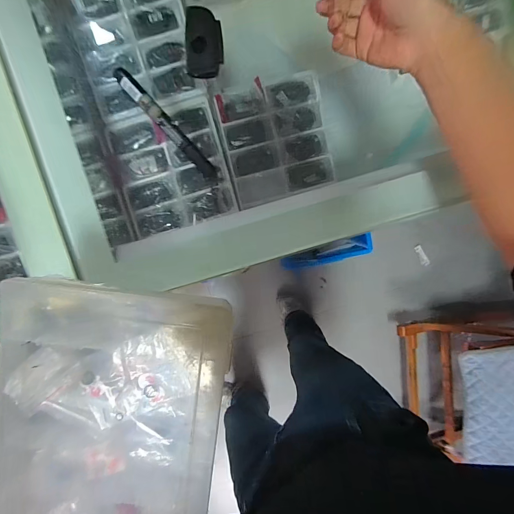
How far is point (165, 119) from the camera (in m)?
0.324
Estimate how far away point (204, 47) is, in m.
0.313
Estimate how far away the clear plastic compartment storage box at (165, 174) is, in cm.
49.8
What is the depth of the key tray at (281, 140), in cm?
52.8
